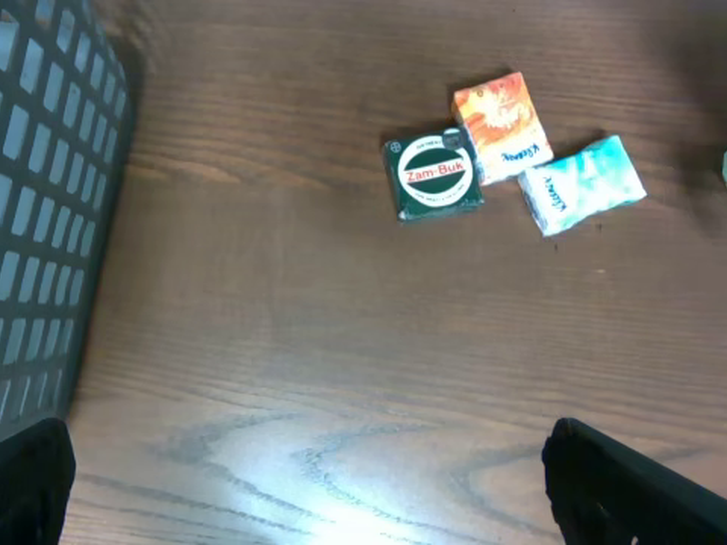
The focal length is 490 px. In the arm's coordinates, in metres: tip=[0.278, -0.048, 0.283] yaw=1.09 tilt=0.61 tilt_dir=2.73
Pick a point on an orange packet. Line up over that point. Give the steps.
Orange packet: pixel (492, 106)
Where the gripper would land: (319, 372)
Gap right in the image: about 0.131 m
Gap up in the image: about 0.201 m
Image right, in the arm's axes = (cos(yaw), sin(yaw)) = (cos(1.09), sin(1.09)) = (0.462, 0.887)
Image up, in the arm's axes = (-sin(yaw), cos(yaw)) = (-0.887, 0.462)
Move = gap right * image right + gap up * image up = 0.131 * (0.462, 0.887) + 0.201 * (-0.887, 0.462) = (-0.118, 0.209) m
New position = tip + move = (0.278, -0.048) + (-0.118, 0.209) = (0.160, 0.161) m
Distance to move = sqrt((-0.118)^2 + 0.209^2) = 0.240 m
Lined up to begin with (within 0.02 m)? 0.240 >= 0.02, so no
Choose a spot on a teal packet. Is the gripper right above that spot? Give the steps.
Teal packet: pixel (583, 183)
Where the gripper would land: (319, 372)
Gap right in the image: about 0.192 m
Gap up in the image: about 0.138 m
Image right, in the arm's axes = (cos(yaw), sin(yaw)) = (cos(1.09), sin(1.09)) = (0.462, 0.887)
Image up, in the arm's axes = (-sin(yaw), cos(yaw)) = (-0.887, 0.462)
Move = gap right * image right + gap up * image up = 0.192 * (0.462, 0.887) + 0.138 * (-0.887, 0.462) = (-0.034, 0.234) m
New position = tip + move = (0.278, -0.048) + (-0.034, 0.234) = (0.244, 0.186) m
Distance to move = sqrt((-0.034)^2 + 0.234^2) = 0.236 m
Lined up (within 0.02 m)? 0.236 >= 0.02, so no
